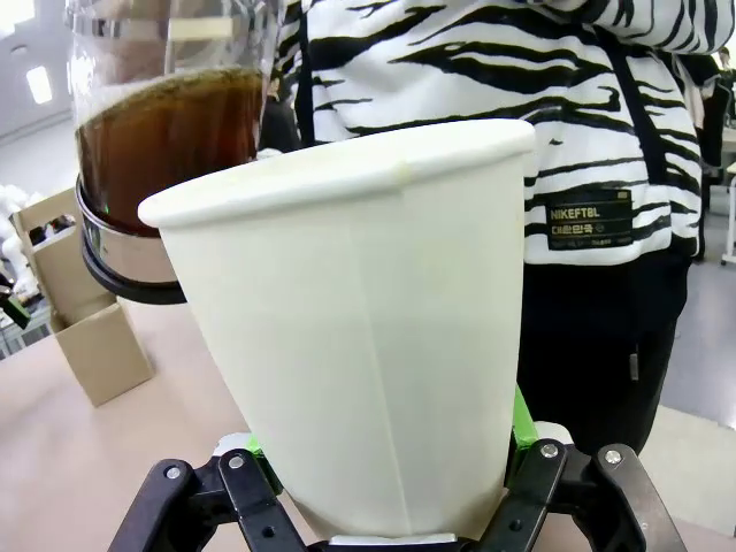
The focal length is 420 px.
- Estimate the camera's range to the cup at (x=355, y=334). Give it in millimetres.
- 67 mm
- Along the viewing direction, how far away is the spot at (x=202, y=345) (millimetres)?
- 452 mm
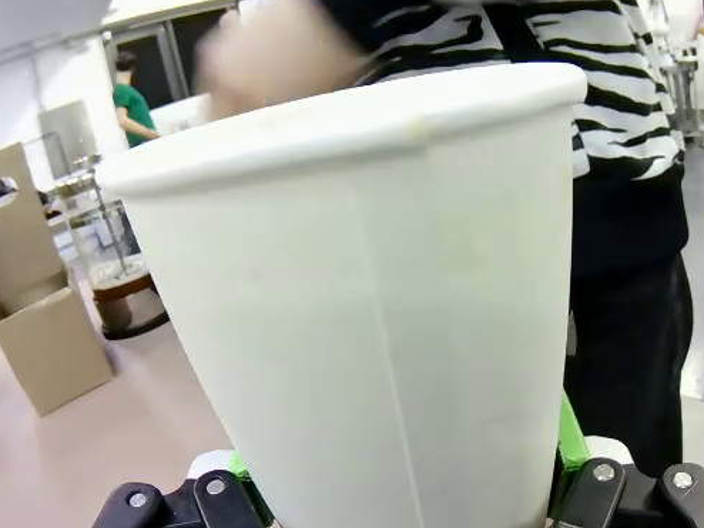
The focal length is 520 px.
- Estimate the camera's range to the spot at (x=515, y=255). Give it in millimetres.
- 72 mm
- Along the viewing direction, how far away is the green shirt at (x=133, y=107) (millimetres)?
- 3846 mm
